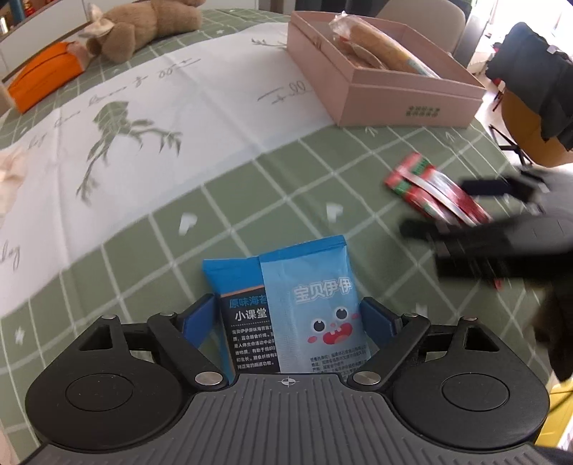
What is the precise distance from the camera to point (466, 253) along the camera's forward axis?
0.415 ft

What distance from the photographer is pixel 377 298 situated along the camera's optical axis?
168mm

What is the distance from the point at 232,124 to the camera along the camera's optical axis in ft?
0.771

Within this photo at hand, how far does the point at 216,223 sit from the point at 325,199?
83mm

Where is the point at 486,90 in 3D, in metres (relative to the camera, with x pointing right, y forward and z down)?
(0.238, 0.217, -0.174)

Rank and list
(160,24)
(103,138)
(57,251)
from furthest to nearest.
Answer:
(160,24) > (103,138) > (57,251)

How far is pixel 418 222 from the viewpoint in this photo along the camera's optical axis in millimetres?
177

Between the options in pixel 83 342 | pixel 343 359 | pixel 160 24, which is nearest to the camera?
pixel 83 342

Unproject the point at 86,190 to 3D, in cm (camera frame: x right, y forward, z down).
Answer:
(-18.3, 19.3, -4.2)

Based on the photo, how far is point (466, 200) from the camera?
0.648ft

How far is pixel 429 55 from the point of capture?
0.934 feet

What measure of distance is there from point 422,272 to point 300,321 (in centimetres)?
10.5

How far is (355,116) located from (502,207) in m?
0.187

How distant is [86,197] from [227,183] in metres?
0.134

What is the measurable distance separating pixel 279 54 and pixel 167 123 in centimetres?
19.8

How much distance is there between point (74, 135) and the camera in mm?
227

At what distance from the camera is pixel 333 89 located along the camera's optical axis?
226 mm

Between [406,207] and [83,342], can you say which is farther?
[406,207]

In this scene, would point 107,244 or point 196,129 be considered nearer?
point 107,244

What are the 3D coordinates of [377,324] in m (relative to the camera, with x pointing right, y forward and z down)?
(0.042, 0.115, 0.041)

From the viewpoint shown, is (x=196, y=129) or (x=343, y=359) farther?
(x=196, y=129)

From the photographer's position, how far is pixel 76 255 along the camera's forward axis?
0.540 ft

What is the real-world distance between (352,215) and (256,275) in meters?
0.094
